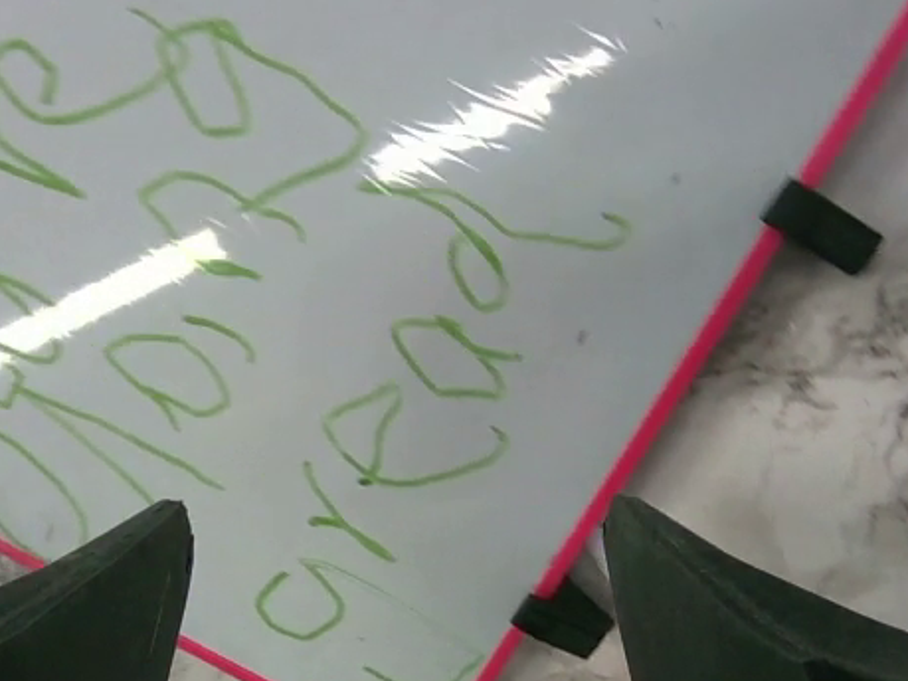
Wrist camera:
Query: Suppose the right side of the image were blacked out. Would the black clip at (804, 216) be hidden?
Options: yes | no
Result: yes
Query: With pixel columns counted from the left edge, is the black clip's column minus the centre column negative or positive?
Options: positive | negative
Result: positive
